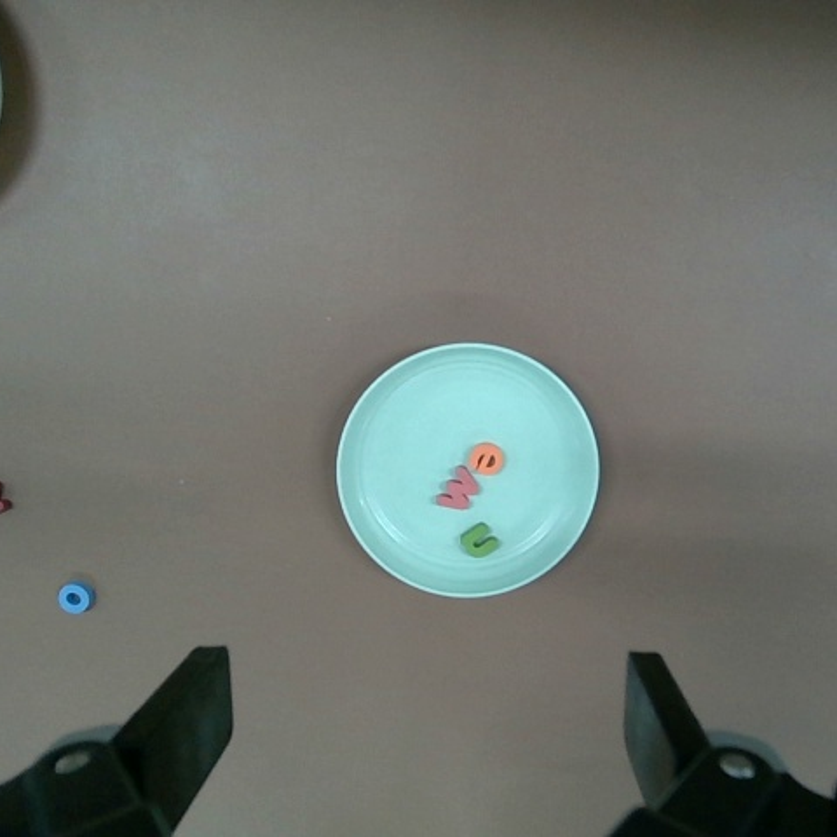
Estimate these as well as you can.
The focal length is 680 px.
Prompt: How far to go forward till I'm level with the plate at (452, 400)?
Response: 36.2cm

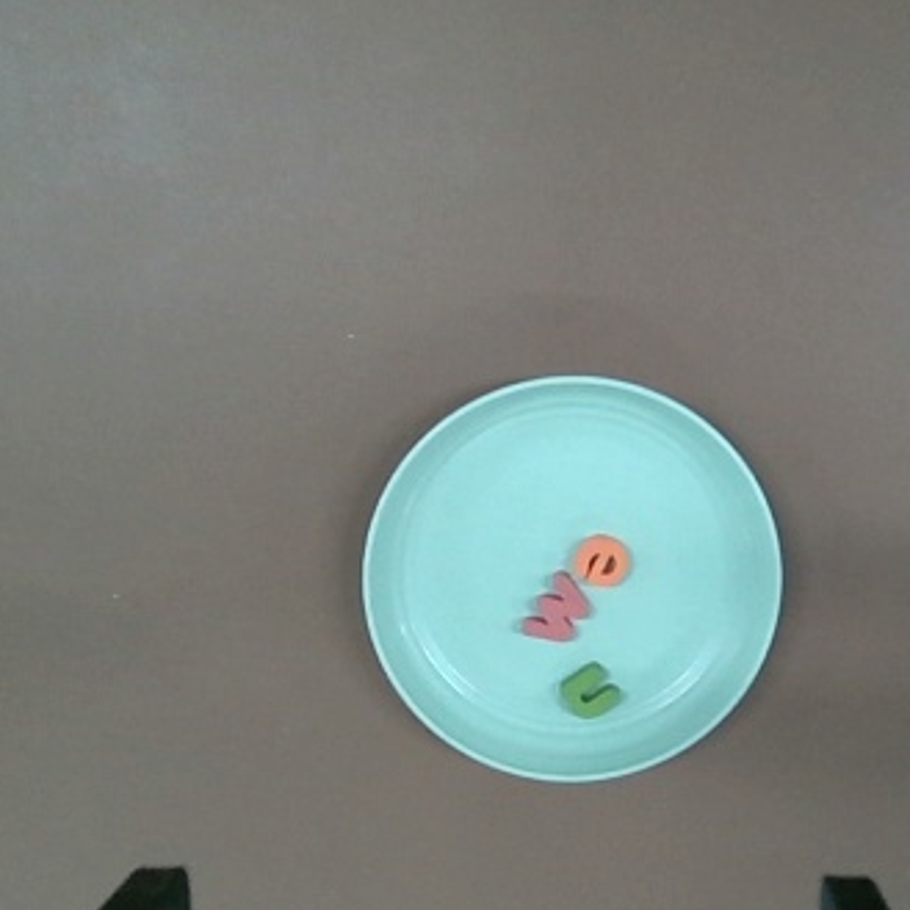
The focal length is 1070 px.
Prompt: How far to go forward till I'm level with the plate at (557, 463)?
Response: 35.9cm

